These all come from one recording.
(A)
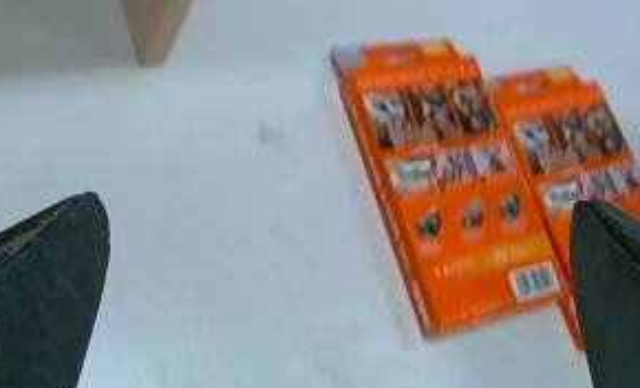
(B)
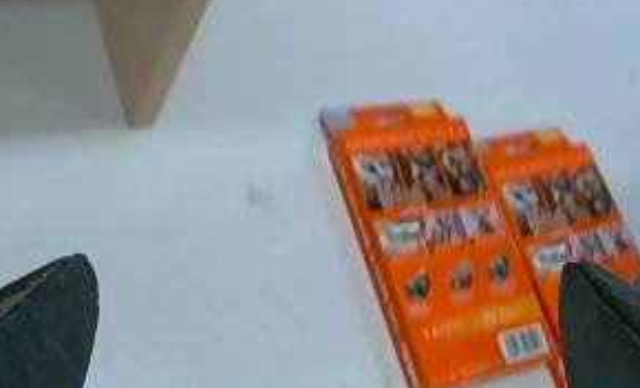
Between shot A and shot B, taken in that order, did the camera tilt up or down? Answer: up
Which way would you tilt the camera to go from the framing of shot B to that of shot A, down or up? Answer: down
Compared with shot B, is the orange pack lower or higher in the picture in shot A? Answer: higher
